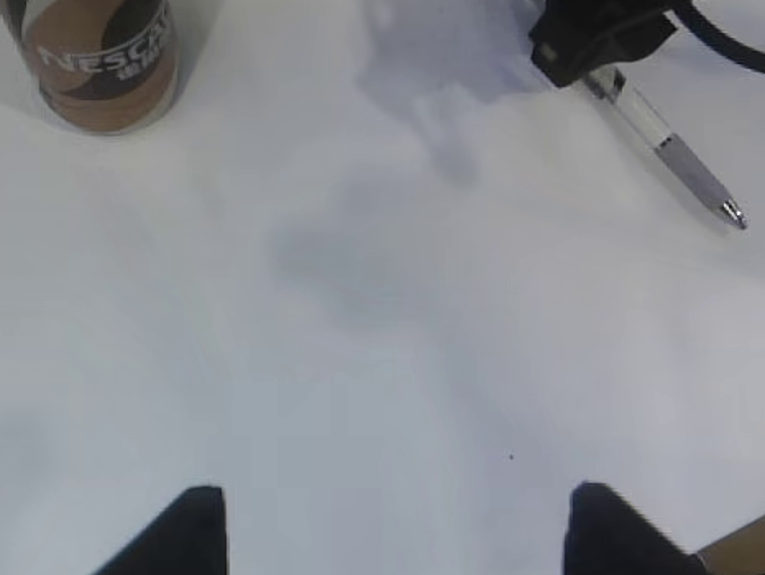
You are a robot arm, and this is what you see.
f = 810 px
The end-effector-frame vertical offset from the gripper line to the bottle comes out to 7.1 cm up.
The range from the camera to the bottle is 26.5 cm.
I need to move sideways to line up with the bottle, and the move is 9.9 cm left.
